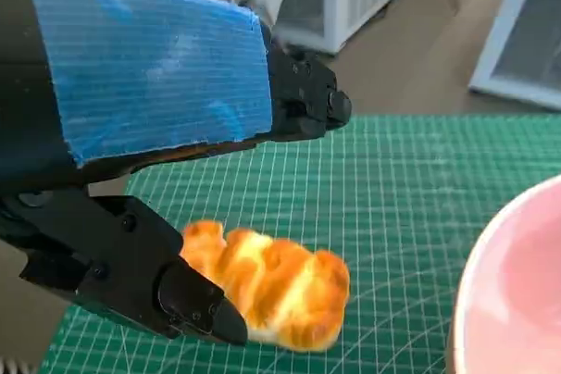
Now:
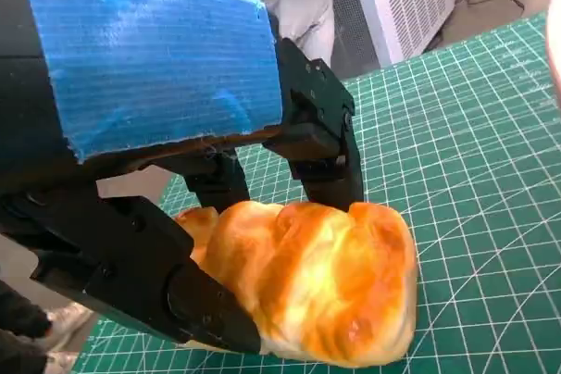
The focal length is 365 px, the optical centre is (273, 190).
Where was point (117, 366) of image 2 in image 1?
[98, 346]
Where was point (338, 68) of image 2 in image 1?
[284, 14]
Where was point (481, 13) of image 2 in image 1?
[424, 3]
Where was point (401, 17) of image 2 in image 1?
out of view
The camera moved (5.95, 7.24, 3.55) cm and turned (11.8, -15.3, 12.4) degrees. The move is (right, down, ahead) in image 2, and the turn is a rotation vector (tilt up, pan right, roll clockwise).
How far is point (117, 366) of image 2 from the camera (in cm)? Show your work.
In image 1: (98, 346)
Lens distortion: small
Corrected for the turn = (98, 346) rotated by (-11.8, 15.3, -12.4) degrees = (238, 454)
Parallax in x = 238 - 117 = 121 px
Pixels from centre = 238 - 273 = -35 px
Depth = (focal length × move right - pixels from centre × move ahead) / parallax = (365 × 5.95 - (-35) × 3.55) / 121 = (2171.75 - (-124.25)) / 121 = 2296 / 121 = 19.0 cm
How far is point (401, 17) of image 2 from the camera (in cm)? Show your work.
In image 1: out of view, so can't triangulate
Depth ≈ 140.1 cm
